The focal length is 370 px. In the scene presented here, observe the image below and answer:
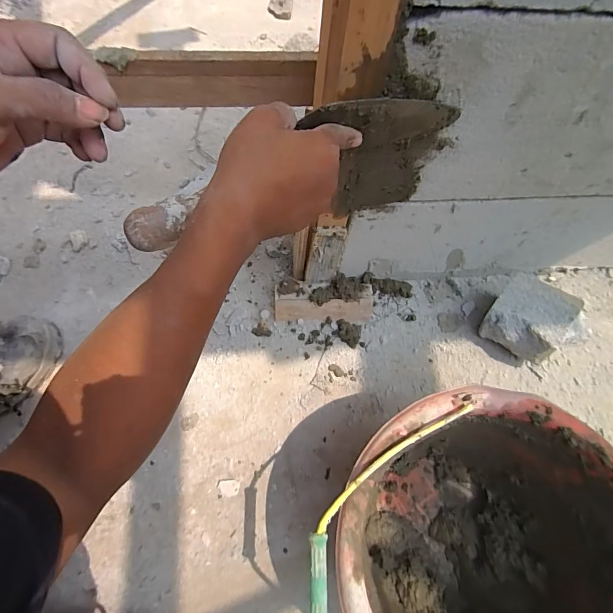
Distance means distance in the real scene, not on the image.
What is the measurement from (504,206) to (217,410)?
0.48 m

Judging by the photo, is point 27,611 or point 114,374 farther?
point 114,374

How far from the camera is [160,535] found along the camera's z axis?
1.504 feet

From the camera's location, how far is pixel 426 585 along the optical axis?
438 millimetres

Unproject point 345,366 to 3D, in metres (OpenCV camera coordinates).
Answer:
(0.061, 0.094, 0.572)

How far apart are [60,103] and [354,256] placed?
41.0 cm

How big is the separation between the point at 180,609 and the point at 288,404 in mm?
268

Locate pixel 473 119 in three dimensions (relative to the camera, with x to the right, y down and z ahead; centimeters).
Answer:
(15.7, -17.6, 34.5)

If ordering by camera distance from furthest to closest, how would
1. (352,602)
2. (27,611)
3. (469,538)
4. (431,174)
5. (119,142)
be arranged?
(119,142) > (469,538) > (431,174) > (352,602) > (27,611)

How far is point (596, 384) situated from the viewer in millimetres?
596

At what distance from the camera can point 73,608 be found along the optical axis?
427 mm

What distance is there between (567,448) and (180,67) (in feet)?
1.81

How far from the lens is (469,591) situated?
0.45m

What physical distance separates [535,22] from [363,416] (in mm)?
468

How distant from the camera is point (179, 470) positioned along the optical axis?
494mm

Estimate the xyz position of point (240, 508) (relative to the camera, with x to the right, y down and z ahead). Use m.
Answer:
(-0.087, 0.265, 0.481)

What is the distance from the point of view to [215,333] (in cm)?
57.5

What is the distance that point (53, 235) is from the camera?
632 mm

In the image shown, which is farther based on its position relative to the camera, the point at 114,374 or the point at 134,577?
the point at 134,577

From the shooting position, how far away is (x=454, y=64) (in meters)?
0.29

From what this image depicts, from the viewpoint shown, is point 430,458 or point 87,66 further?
point 430,458

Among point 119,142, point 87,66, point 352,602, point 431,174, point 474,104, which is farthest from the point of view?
point 119,142

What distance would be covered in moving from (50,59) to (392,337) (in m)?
0.52
